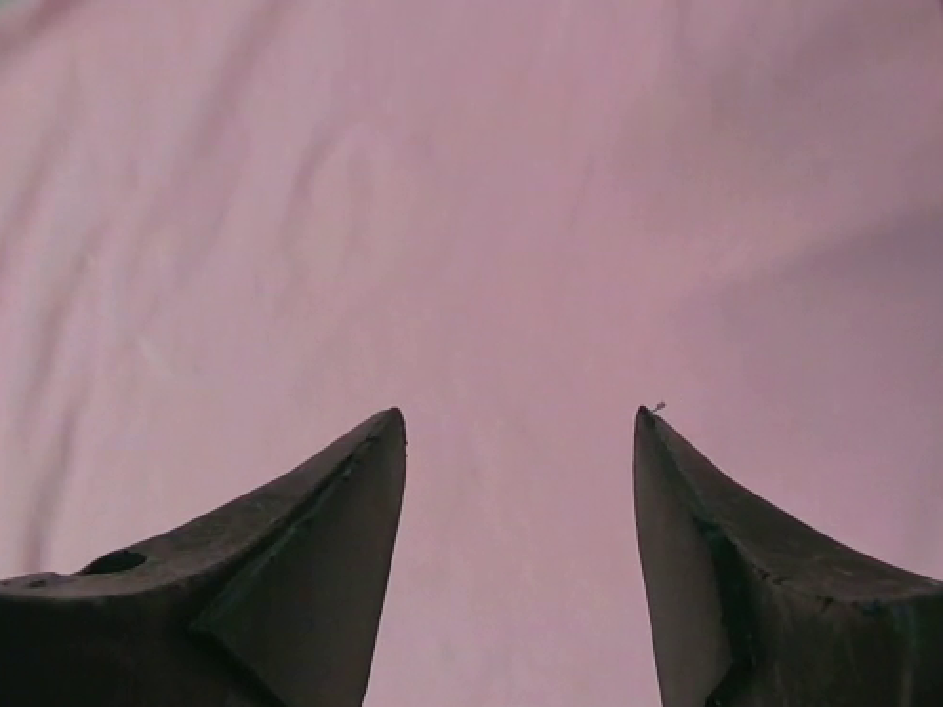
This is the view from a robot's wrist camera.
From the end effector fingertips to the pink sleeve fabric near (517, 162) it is 125 millimetres.
